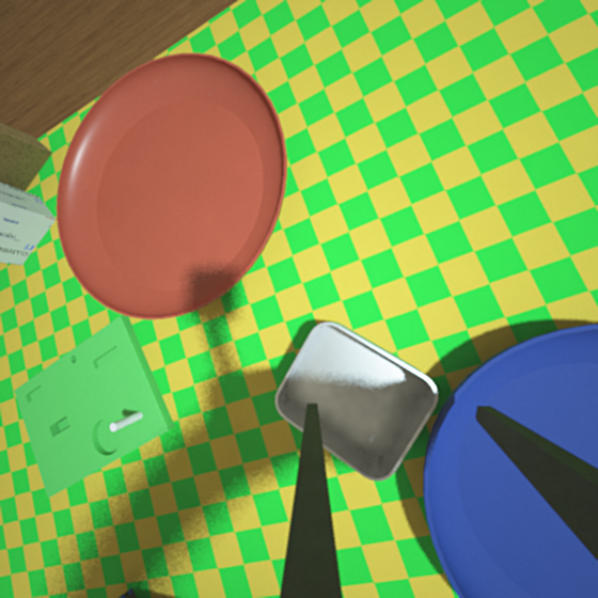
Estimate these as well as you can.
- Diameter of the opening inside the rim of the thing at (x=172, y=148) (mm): 217
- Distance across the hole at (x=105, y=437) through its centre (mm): 31
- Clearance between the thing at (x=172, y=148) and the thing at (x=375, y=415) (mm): 63
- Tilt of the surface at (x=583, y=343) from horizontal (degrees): 32
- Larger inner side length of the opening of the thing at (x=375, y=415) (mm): 80
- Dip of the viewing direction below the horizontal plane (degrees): 76
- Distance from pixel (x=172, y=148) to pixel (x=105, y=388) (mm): 221
